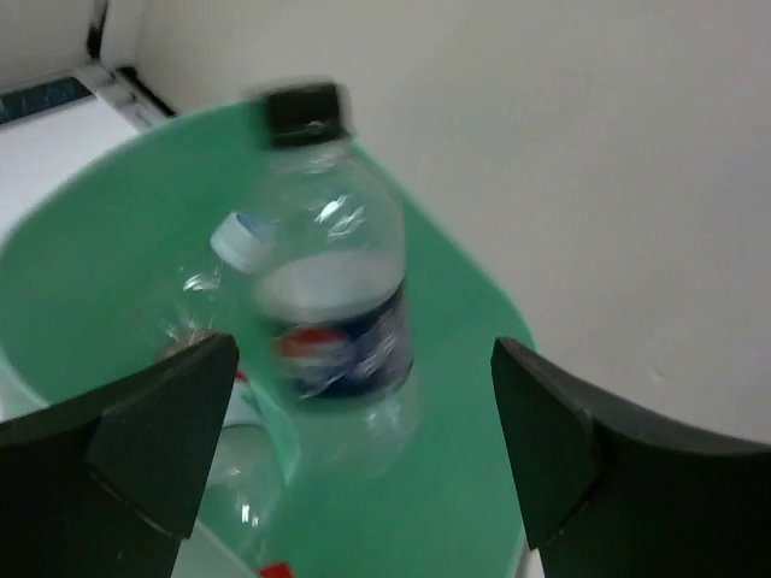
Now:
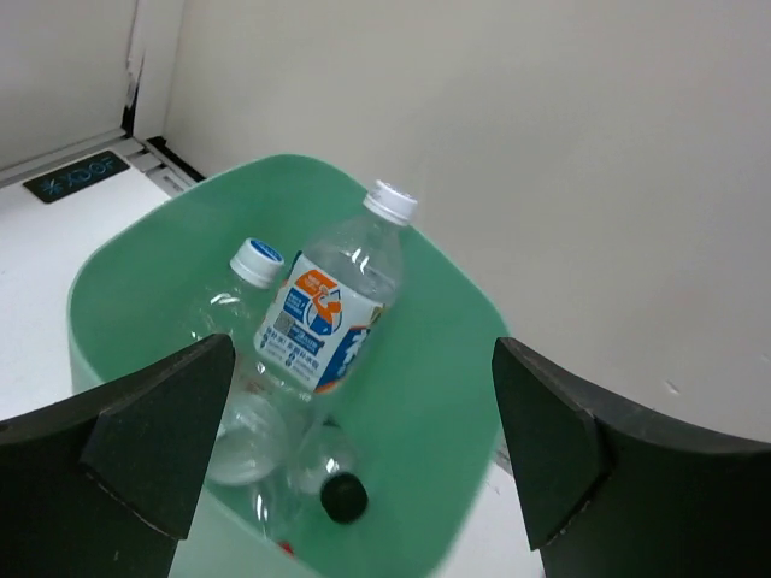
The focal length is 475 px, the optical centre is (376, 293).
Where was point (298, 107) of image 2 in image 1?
[292, 48]
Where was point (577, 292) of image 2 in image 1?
[573, 273]
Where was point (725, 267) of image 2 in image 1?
[727, 259]
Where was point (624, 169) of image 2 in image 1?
[641, 148]
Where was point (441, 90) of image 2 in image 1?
[456, 44]
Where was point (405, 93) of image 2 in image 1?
[415, 43]
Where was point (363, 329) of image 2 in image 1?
moved
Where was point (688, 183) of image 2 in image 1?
[705, 169]
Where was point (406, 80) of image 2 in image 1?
[418, 28]
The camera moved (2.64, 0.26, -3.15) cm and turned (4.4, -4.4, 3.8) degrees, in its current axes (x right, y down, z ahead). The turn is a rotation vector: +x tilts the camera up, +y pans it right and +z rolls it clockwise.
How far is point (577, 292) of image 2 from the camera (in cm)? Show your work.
In image 1: (573, 273)
Lens distortion: small
With the camera's turn undone = (573, 273) rotated by (-4.4, 4.4, -3.8) degrees = (616, 295)
Parallax in x = 616 − 577 = 39 px
Pixels from centre = 616 − 376 = 240 px
Depth = (focal length × move right − pixels from centre × move ahead) ÷ parallax = (475 × 2.64 − 240 × (-3.15)) ÷ 39 = (1254 − (-756)) ÷ 39 = 2010 ÷ 39 = 51.5 cm
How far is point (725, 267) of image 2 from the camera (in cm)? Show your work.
In image 1: (727, 259)
Lens distortion: small
With the camera's turn undone = (727, 259) rotated by (-4.4, 4.4, -3.8) degrees = (783, 269)
Parallax in x = 783 − 725 = 58 px
Pixels from centre = 783 − 376 = 407 px
Depth = (focal length × move right − pixels from centre × move ahead) ÷ parallax = (475 × 2.64 − 407 × (-3.15)) ÷ 58 = (1254 − (-1282.05)) ÷ 58 = 2536.05 ÷ 58 = 43.7 cm
